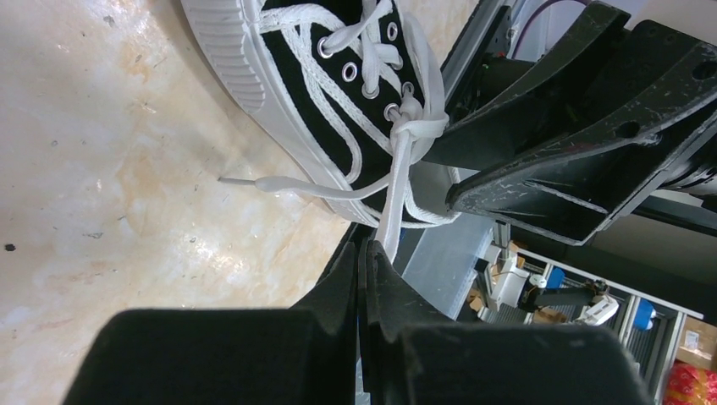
Which is nearer to the camera, would you say: the point at <666, 353> or the point at <124, 133>? Reply in plain English. That would be the point at <124, 133>.
Please tell me the depth of the point at <644, 270> as seen from the camera. Reply in plain English. Close to 3.150 metres.
Which is the more faraway one, the point at <300, 273> or the point at <700, 274>? Reply in plain English. The point at <700, 274> is more distant.
I'm trying to figure out if the point at <593, 68> or the point at <93, 281> is closer to the camera. Which? Reply in plain English. Should be the point at <93, 281>.
